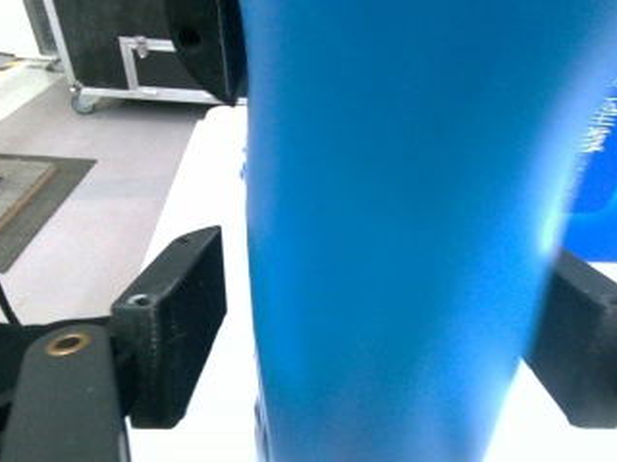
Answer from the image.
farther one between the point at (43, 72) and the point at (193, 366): The point at (43, 72).
